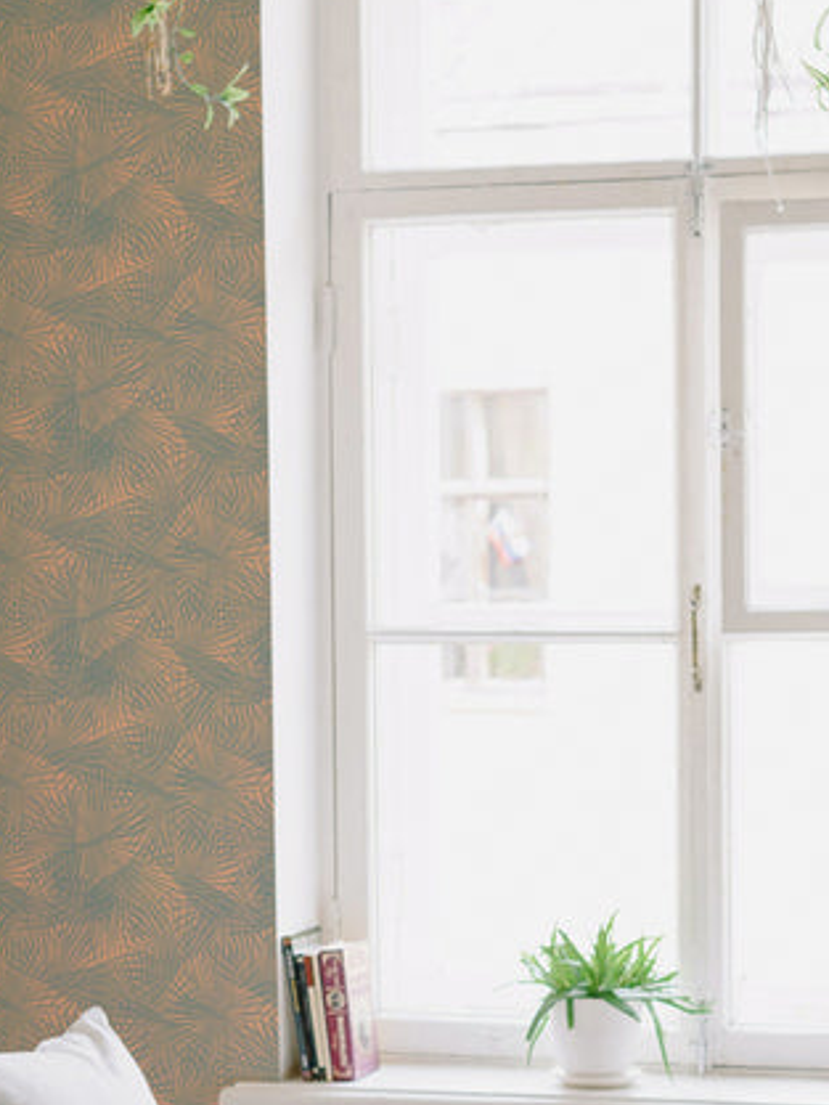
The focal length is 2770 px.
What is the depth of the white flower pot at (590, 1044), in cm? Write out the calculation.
Edges: (549, 1032), (642, 1032)
Physical size ~ 14.8 cm
Size in pixels = 642 - 549 = 93 px
Distance = focal length * physical size / size in pixels = 2770 * 14.8 / 93 = 440.8 cm
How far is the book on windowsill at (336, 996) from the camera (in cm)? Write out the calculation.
Edges: (320, 930), (333, 1081)
Physical size ~ 24.7 cm
Size in pixels = sqrt((333 - 320)**2 + (1081 - 930)**2) = 152 px
Distance = focal length * physical size / size in pixels = 2770 * 24.7 / 152 = 450.1 cm
